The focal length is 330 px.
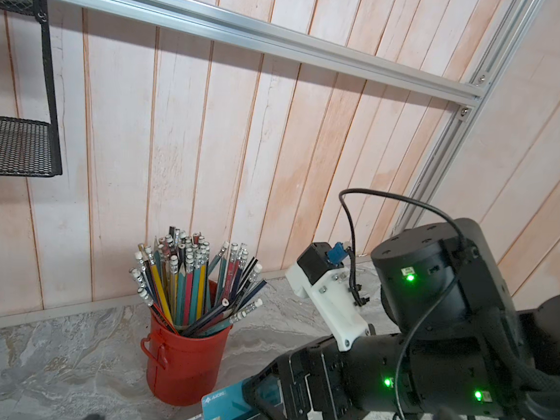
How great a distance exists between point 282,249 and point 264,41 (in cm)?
37.5

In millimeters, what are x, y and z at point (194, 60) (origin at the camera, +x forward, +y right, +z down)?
(428, -109, -175)

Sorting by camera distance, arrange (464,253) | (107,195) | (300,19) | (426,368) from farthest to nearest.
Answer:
(300,19) → (107,195) → (426,368) → (464,253)

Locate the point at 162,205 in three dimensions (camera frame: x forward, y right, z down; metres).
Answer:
(0.491, -0.179, -0.004)

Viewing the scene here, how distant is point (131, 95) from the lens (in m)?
0.406

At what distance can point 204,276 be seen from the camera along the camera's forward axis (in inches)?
13.70

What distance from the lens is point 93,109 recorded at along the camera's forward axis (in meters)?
0.391

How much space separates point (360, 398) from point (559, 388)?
0.427ft

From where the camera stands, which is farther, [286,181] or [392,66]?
[286,181]

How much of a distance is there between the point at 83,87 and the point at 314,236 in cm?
48.5

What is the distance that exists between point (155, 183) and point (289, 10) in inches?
11.25

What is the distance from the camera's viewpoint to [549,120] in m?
0.636

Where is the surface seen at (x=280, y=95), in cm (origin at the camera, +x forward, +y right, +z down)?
(51.5, 0.0, -16.0)

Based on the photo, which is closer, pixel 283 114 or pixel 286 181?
pixel 283 114

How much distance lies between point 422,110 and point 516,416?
1.951 feet

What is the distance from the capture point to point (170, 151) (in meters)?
0.463

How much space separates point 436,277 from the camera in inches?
8.30

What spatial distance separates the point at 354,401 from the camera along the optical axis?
0.261 meters

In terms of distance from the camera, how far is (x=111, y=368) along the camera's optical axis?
1.286ft

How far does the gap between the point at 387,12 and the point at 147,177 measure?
43.4cm

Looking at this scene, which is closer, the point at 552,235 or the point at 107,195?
the point at 107,195

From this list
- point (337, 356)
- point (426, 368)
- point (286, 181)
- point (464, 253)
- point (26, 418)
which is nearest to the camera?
point (464, 253)

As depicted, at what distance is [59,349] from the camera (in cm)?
39.3
